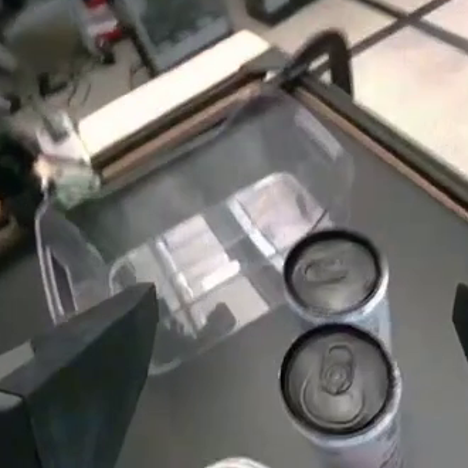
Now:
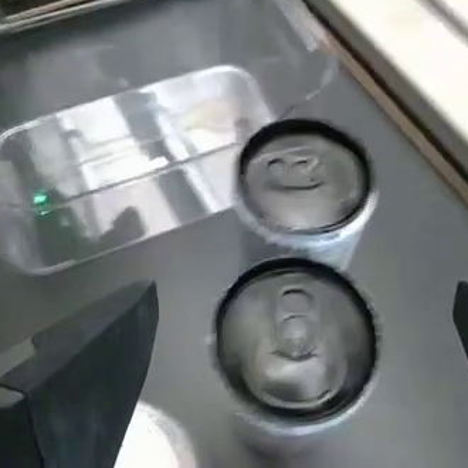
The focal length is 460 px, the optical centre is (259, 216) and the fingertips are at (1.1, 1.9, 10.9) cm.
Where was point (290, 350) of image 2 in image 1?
[332, 388]
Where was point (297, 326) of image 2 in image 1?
[335, 371]
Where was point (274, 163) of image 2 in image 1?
[310, 267]
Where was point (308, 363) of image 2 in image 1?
[345, 395]
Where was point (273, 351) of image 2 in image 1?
[322, 390]
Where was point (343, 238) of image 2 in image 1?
[369, 313]
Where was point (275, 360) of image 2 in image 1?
[324, 396]
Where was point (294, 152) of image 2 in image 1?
[323, 256]
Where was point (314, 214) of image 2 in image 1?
[345, 298]
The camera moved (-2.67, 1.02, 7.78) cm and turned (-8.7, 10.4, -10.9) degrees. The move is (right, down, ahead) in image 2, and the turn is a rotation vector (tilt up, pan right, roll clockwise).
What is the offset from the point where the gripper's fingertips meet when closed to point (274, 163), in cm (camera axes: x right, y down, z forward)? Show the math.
Match in image 1: (310, 267)
Lens distortion: small
Without the rotation = (310, 267) rotated by (8.7, -10.4, 10.9) degrees = (223, 198)
Shift in x = 223 − 274 = -51 px
Pixels from centre = 223 − 259 = -36 px
Depth = (focal length × move right − pixels from centre × move ahead) / shift = (460 × (-2.67) − (-36) × 7.78) / (-51) = (-1228.2 − (-280.08)) / (-51) = -948.12 / (-51) = 18.6 cm
Right of the camera = (x − centre x) × depth / focal length = (274 − 259) × 18.6 / 460 = 0.6 cm
Down from the camera = (y − centre y) × depth / focal length = (163 − 216) × 18.6 / 460 = -2.1 cm
Offset = (right, down, depth) − fingertips = (0.6, -2.1, 18.6) − (1.1, 1.9, 10.9) = (-0.5, -4.0, 7.7) cm
Is that point where the fingertips would close? no
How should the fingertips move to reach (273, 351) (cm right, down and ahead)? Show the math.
Match in image 1: (322, 390)
Lens distortion: small
Without the rotation = (322, 390) rotated by (8.7, -10.4, 10.9) degrees = (212, 314)
Shift in x = 212 − 273 = -61 px
Pixels from centre = 212 − 259 = -47 px
Depth = (focal length × move right − pixels from centre × move ahead) / shift = (460 × (-2.67) − (-47) × 7.78) / (-61) = (-1228.2 − (-365.66)) / (-61) = -862.54 / (-61) = 14.1 cm
Right of the camera = (x − centre x) × depth / focal length = (273 − 259) × 14.1 / 460 = 0.4 cm
Down from the camera = (y − centre y) × depth / focal length = (351 − 216) × 14.1 / 460 = 4.1 cm
Offset = (right, down, depth) − fingertips = (0.4, 4.1, 14.1) − (1.1, 1.9, 10.9) = (-0.7, 2.2, 3.2) cm
Is that point where the fingertips would close? no
